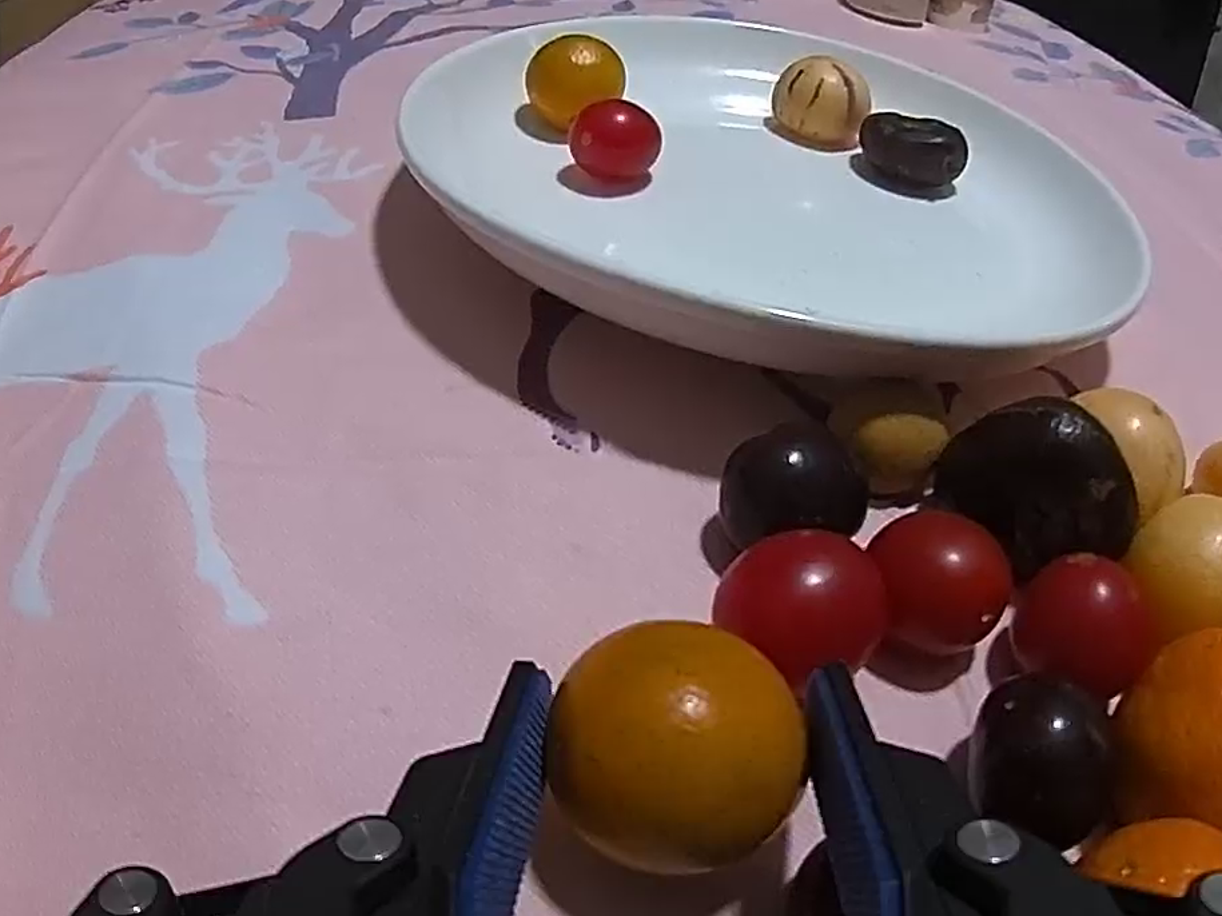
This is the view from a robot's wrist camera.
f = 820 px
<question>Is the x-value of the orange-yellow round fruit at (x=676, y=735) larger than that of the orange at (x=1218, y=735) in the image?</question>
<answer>No</answer>
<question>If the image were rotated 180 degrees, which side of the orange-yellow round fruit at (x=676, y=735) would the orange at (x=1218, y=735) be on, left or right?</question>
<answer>Left</answer>
